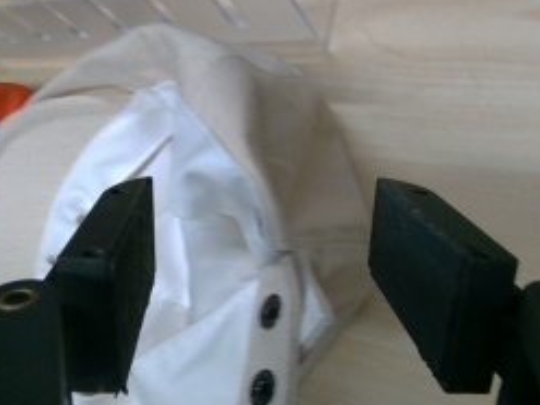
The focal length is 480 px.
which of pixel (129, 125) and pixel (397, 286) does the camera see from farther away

pixel (129, 125)

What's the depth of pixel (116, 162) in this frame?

26.2 cm

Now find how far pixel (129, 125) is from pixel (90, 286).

20.0 cm

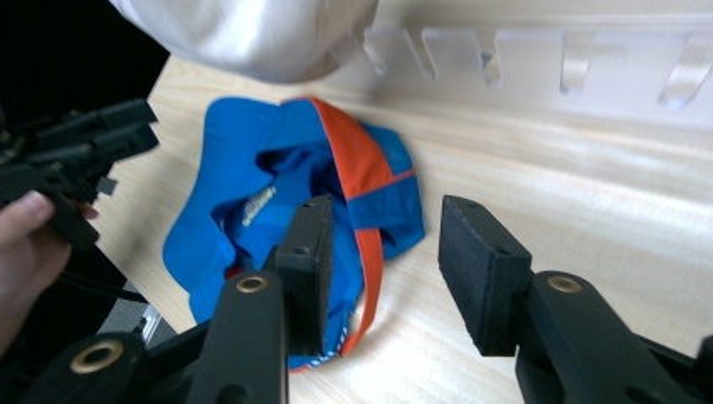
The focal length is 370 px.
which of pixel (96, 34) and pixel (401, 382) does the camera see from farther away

pixel (96, 34)

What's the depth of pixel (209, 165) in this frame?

35.0 cm

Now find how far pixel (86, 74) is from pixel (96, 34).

10.7 cm

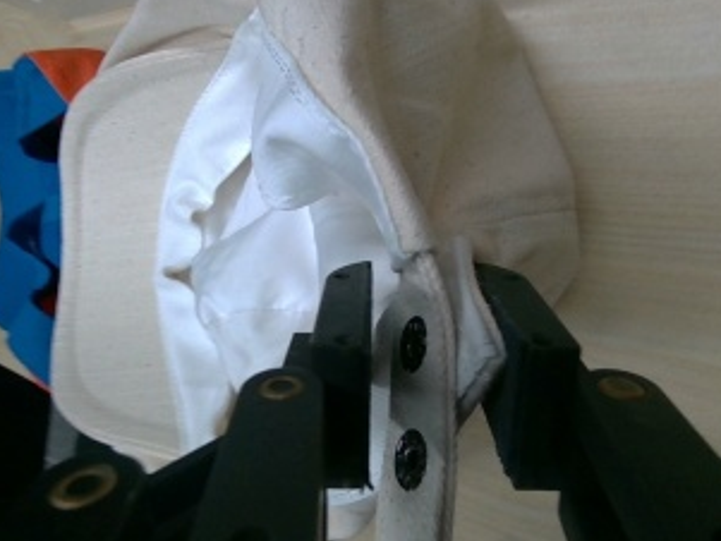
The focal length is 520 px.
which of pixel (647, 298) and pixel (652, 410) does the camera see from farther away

pixel (647, 298)

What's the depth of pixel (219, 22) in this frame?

21.0 cm

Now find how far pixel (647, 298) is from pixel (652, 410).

10.3 cm

